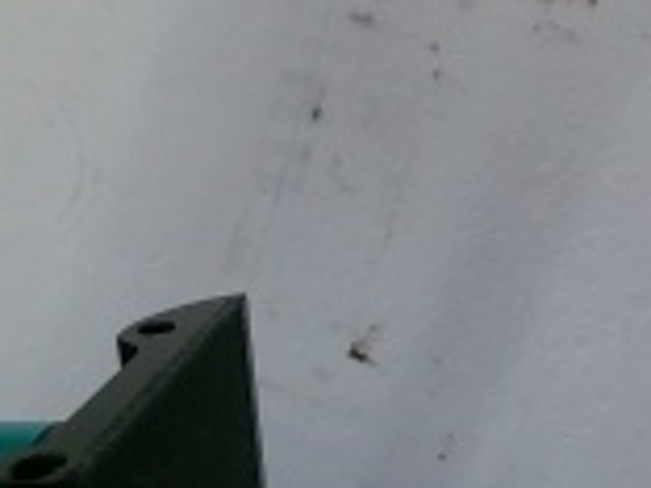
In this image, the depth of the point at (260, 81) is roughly 29.6 cm.
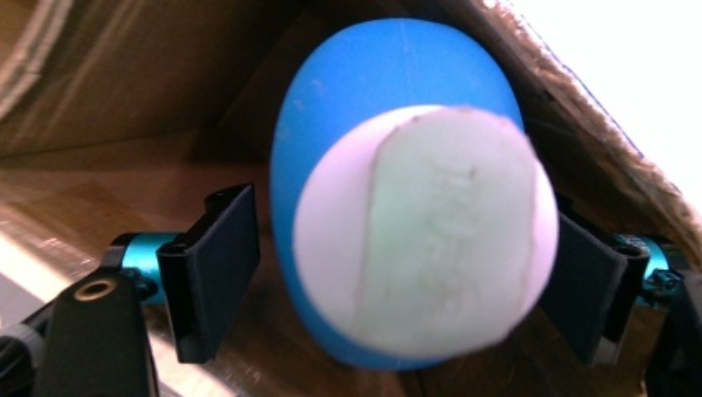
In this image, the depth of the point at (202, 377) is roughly 6.7 cm.
